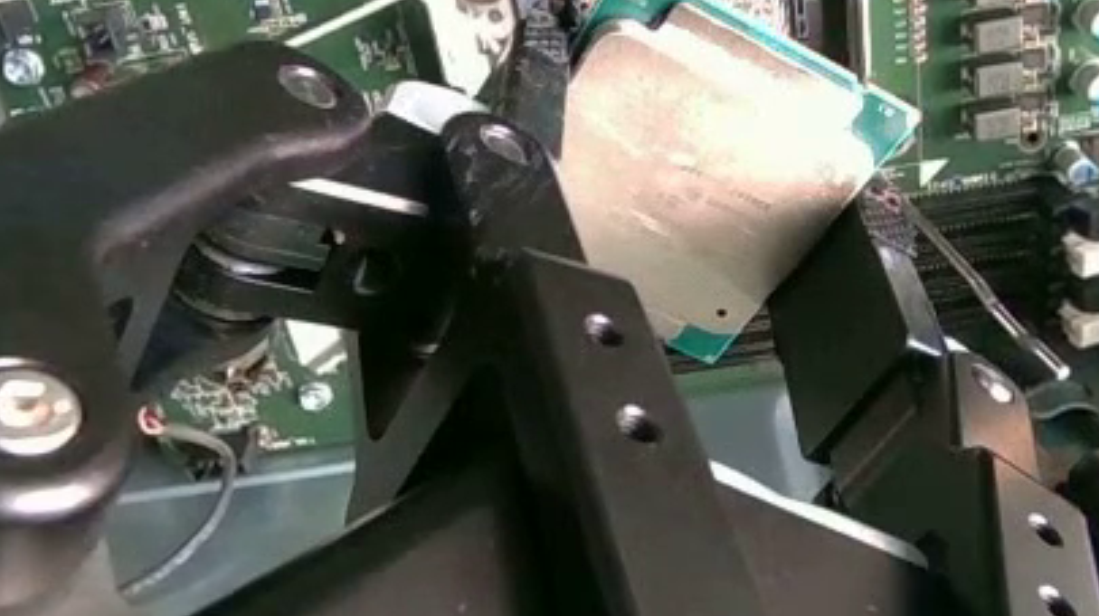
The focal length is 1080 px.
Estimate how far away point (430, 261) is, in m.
0.12
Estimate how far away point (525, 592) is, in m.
0.07
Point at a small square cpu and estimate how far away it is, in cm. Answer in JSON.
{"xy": [720, 156], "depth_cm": 14.3}
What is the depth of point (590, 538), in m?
0.07
